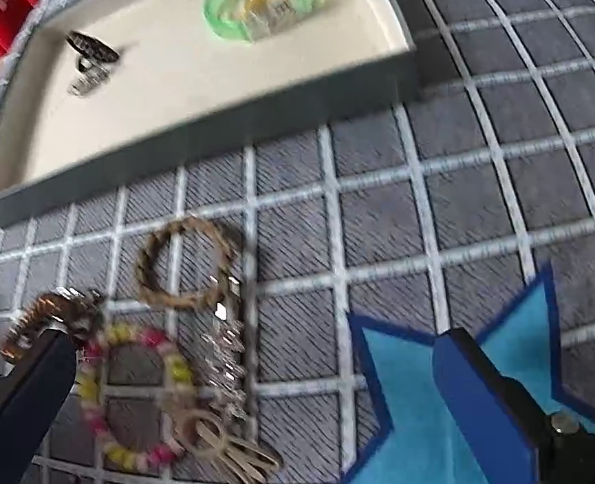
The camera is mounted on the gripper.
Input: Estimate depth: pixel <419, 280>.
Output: about 16.5 cm
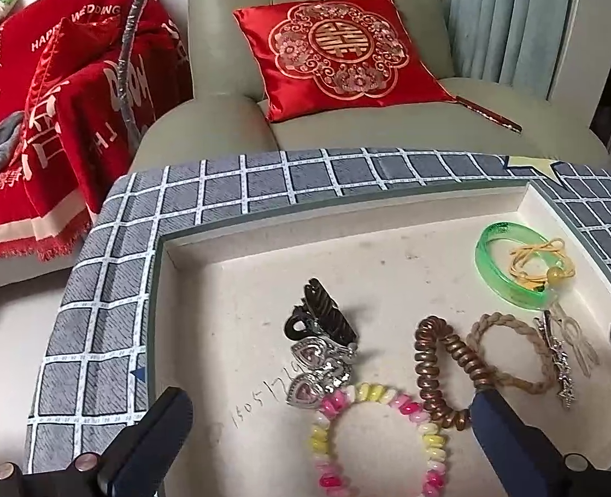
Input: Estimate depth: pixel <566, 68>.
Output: about 67.2 cm
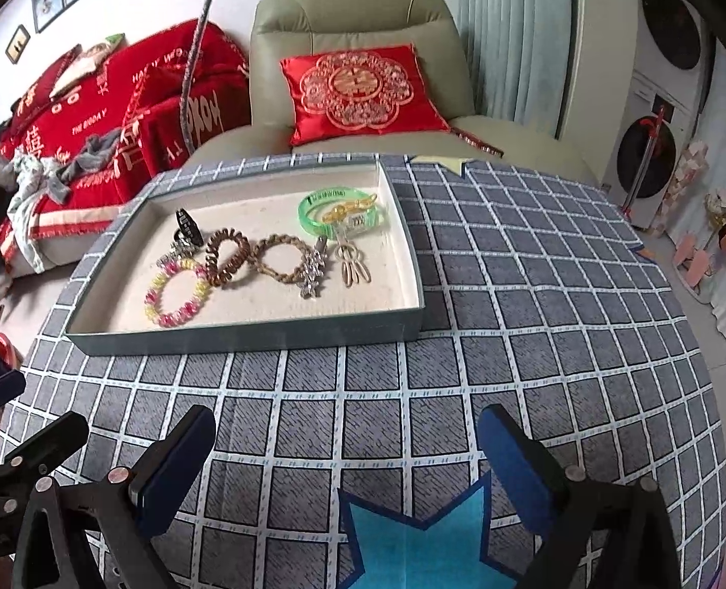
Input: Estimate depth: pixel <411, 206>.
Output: about 31.7 cm
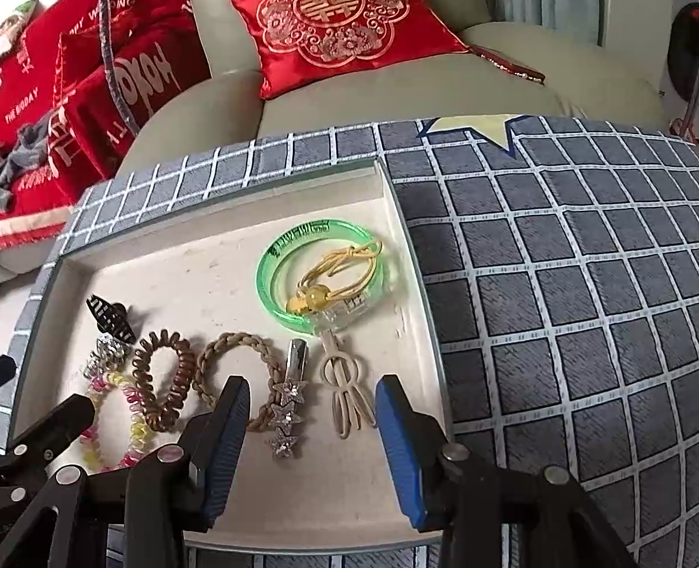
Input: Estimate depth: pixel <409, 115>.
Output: about 45.1 cm
